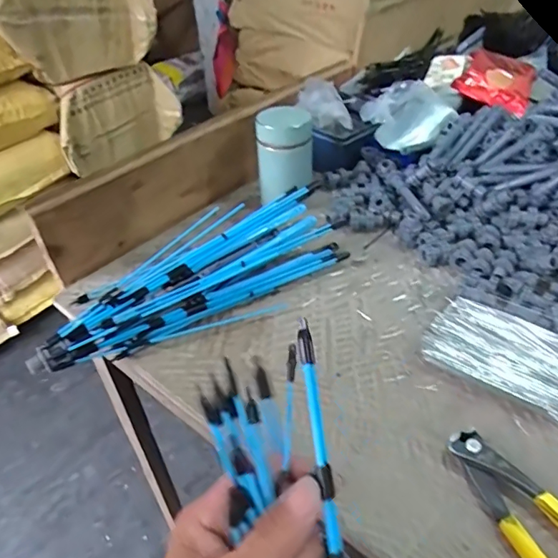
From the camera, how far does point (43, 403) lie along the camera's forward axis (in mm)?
1363

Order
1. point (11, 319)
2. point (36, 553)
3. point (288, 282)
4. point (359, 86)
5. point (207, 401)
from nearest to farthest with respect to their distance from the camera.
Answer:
point (207, 401) → point (288, 282) → point (359, 86) → point (36, 553) → point (11, 319)

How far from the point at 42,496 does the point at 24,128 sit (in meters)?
0.935

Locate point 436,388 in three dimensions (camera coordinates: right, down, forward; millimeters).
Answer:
(131, 91, 410)

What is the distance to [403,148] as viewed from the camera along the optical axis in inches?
24.10

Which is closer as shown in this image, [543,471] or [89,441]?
[543,471]

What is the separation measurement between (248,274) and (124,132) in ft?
4.205

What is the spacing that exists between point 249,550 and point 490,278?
0.365 metres

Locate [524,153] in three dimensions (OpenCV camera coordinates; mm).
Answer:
(271, -138, 543)

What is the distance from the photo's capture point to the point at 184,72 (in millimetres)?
2555

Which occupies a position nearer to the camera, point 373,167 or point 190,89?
point 373,167

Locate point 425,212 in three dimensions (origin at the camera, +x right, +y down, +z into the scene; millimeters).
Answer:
(165, -75, 555)

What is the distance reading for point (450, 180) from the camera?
1.883 ft

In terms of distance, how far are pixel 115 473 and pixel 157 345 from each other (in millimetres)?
835

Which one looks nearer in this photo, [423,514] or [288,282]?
[423,514]

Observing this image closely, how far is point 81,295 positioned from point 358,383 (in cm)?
29.7

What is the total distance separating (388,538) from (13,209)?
1.299 metres

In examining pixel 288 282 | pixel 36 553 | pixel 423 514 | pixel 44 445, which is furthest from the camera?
pixel 44 445

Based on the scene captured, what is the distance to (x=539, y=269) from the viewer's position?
0.488m

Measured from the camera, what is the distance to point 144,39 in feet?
4.628

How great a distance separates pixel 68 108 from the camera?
1393 millimetres

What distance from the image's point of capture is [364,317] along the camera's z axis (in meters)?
0.477

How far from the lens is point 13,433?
47.25 inches
